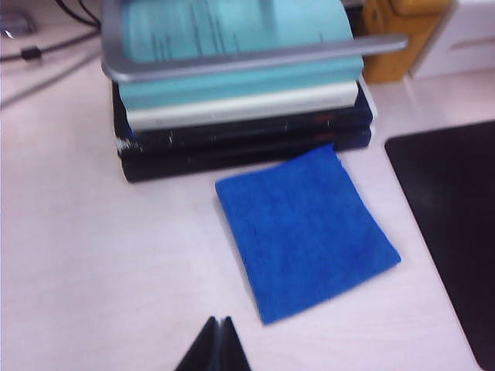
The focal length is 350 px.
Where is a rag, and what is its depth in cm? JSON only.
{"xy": [306, 234], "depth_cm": 37.9}
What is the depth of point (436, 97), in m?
0.48
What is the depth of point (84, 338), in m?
0.34
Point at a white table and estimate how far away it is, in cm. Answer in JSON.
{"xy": [116, 262], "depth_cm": 37.0}
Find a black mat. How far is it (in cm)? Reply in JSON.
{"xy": [453, 217], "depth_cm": 40.5}
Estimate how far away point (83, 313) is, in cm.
34.7
